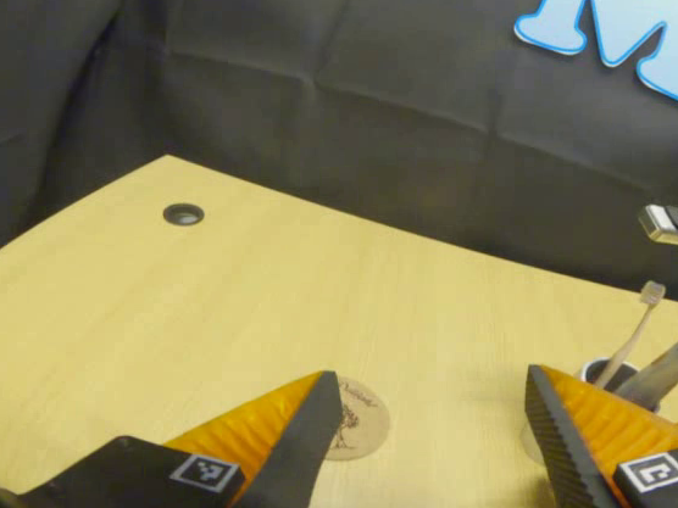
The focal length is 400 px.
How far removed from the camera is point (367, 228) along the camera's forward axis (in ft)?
2.19

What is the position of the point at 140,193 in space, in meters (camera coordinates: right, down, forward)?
(-0.335, -0.099, 0.584)

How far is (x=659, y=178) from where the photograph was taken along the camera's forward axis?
58.5 centimetres

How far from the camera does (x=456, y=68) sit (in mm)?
621

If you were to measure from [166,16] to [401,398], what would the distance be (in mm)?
956

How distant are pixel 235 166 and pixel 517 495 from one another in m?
0.81

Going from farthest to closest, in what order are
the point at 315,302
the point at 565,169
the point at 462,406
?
1. the point at 565,169
2. the point at 315,302
3. the point at 462,406

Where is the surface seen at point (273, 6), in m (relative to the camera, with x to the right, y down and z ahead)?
(-0.168, -0.547, 0.636)

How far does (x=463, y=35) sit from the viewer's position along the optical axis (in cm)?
58.7

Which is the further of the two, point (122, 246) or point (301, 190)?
point (301, 190)

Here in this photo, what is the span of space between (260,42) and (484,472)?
2.818 ft

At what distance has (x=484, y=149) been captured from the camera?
67.8 cm

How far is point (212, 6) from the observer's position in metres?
0.66

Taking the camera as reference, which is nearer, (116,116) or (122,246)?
(122,246)

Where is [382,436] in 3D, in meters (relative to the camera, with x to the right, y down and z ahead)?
(0.028, 0.188, 0.317)

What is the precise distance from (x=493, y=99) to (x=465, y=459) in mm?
662

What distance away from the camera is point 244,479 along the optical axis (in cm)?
8.4

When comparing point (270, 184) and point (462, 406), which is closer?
point (462, 406)

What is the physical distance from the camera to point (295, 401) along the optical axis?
0.13m

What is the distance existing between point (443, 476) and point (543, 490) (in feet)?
0.33

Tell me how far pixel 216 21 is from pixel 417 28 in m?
0.43

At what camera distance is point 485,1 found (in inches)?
21.37

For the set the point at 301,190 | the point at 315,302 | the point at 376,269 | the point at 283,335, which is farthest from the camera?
the point at 301,190
